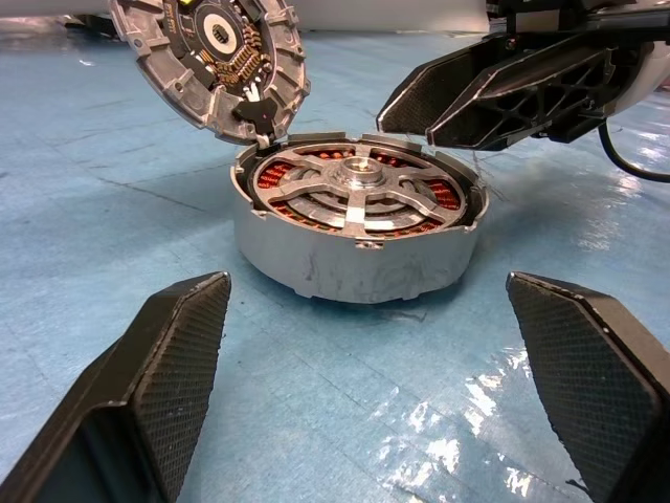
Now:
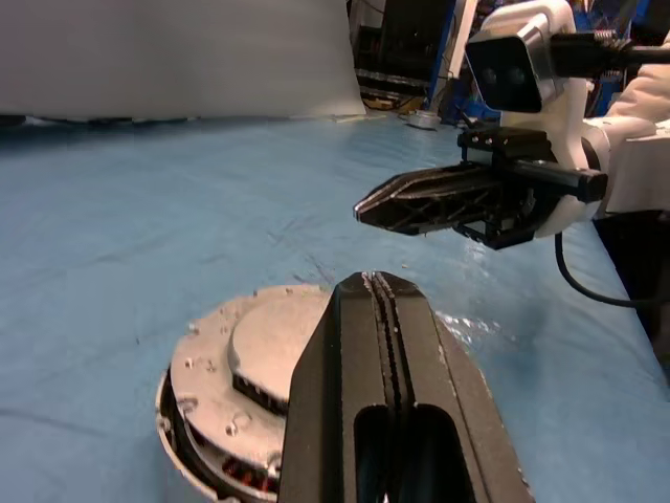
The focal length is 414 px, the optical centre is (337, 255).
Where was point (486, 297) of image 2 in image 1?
[590, 177]
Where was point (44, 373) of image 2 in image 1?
[161, 174]
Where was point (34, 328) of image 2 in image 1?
[156, 149]
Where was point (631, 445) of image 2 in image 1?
out of view
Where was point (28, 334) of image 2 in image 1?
[152, 152]
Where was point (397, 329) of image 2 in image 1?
on the gripper
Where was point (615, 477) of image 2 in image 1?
out of view
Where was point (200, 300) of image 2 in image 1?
hidden
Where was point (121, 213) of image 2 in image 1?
hidden
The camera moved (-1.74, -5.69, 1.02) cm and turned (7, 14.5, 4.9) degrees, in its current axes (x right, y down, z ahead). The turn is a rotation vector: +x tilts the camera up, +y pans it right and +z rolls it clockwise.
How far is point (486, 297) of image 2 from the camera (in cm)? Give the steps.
In image 1: (590, 177)
Lens distortion: small
Corrected for the turn = (590, 177) rotated by (-7, -14.5, -4.9) degrees = (456, 220)
Shift in y = 220 - 297 = -77 px
Pixels from centre = 220 - 255 = -35 px
Depth = (focal length × move down - pixels from centre × move ahead) / shift = (414 × (-5.69) - (-35) × 1.02) / (-77) = (-2355.66 - (-35.7)) / (-77) = -2319.96 / (-77) = 30.1 cm
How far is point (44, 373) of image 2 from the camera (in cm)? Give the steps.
In image 1: (161, 174)
Lens distortion: small
Corrected for the turn = (161, 174) rotated by (-7, -14.5, -4.9) degrees = (18, 239)
Shift in y = 239 - 373 = -134 px
Pixels from centre = 239 - 255 = -16 px
Depth = (focal length × move down - pixels from centre × move ahead) / shift = (414 × (-5.69) - (-16) × 1.02) / (-134) = (-2355.66 - (-16.32)) / (-134) = -2339.34 / (-134) = 17.5 cm
